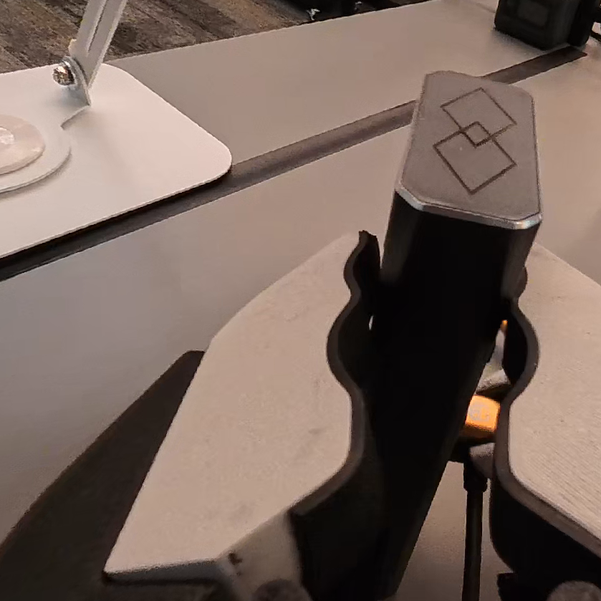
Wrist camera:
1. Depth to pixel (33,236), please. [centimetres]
32.0 cm
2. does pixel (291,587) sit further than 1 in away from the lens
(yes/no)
yes
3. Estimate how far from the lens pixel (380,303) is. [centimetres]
10.8 cm
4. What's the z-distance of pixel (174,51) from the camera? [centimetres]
48.3 cm
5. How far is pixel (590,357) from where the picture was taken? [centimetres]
8.3 cm
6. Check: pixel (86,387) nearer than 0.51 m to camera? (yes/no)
yes
